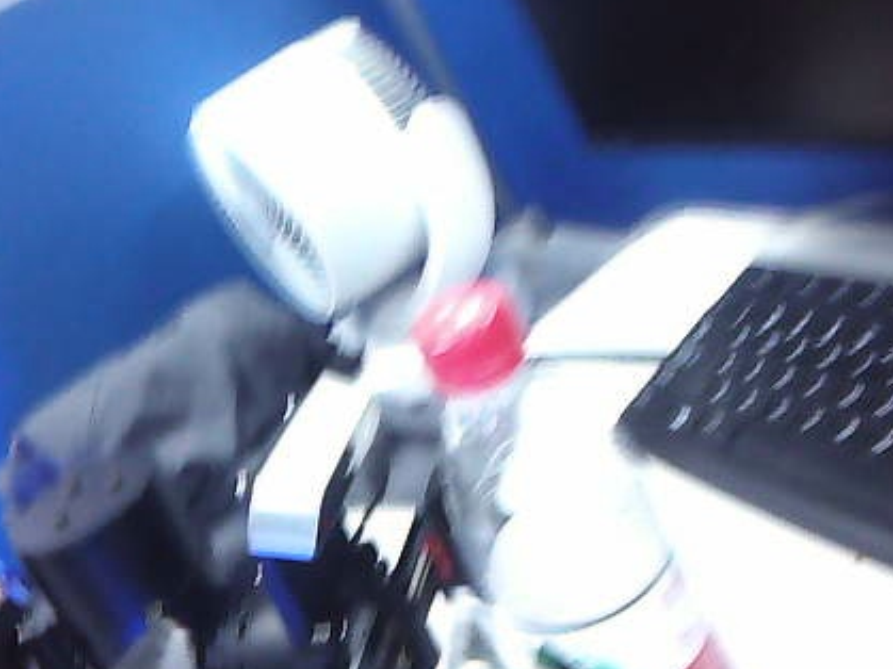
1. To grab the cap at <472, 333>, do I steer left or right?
right
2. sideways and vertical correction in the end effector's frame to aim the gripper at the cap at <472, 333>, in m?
right 0.025 m, down 0.089 m
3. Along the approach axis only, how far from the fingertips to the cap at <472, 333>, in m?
0.170 m
